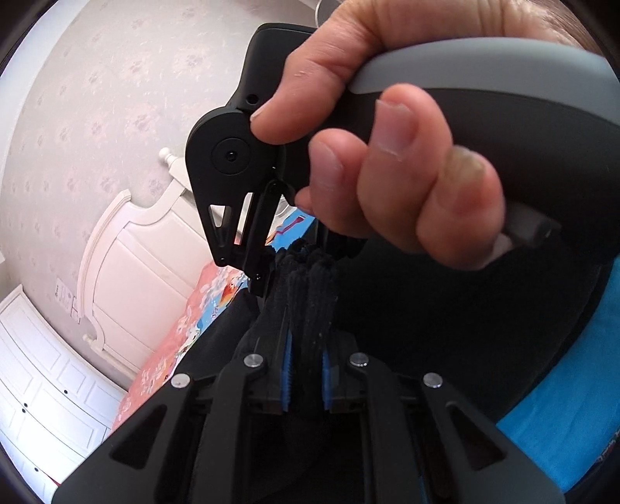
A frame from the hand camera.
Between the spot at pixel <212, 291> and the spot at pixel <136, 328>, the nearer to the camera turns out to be the spot at pixel <212, 291>.
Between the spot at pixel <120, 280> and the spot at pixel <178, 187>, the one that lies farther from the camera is the spot at pixel <120, 280>.
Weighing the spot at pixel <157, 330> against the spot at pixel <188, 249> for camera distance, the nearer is the spot at pixel <188, 249>.
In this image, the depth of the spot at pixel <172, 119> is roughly 78 cm.
